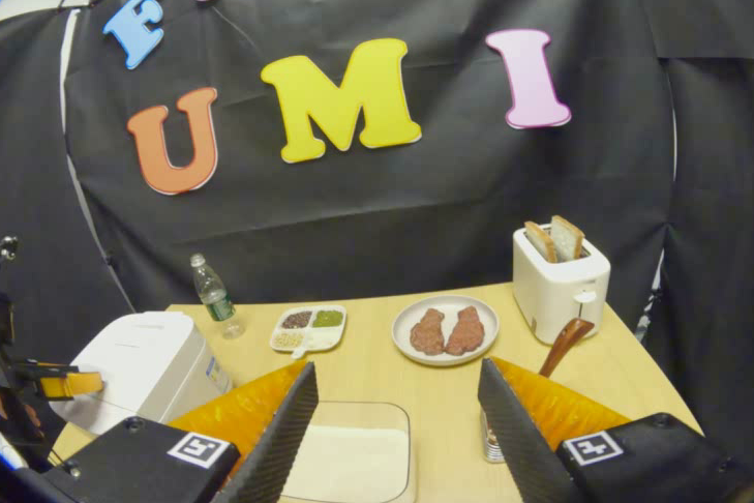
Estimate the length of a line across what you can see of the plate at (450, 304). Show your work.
True size ≈ 20.3 cm
Edge pixels: (392, 330), (498, 330)
Apparent size = 498 − 392 = 106 px
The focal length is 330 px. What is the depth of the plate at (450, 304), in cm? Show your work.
Distance = focal length × true size / apparent size = 330 × 20.3 / 106 = 63.2 cm
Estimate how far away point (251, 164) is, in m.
0.788
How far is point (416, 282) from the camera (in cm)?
90.8
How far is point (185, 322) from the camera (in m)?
0.427
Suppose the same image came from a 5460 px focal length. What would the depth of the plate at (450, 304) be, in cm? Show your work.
Distance = focal length × true size / apparent size = 5460 × 20.3 / 106 = 1045.6 cm
